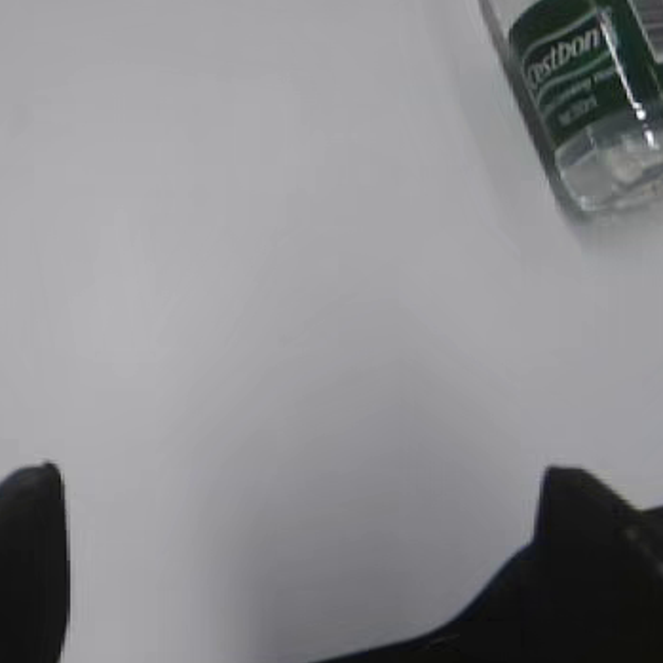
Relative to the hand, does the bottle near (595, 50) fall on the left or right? Right.
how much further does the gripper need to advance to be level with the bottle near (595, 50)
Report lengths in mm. 247 millimetres.
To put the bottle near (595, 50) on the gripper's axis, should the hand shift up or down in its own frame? Up.
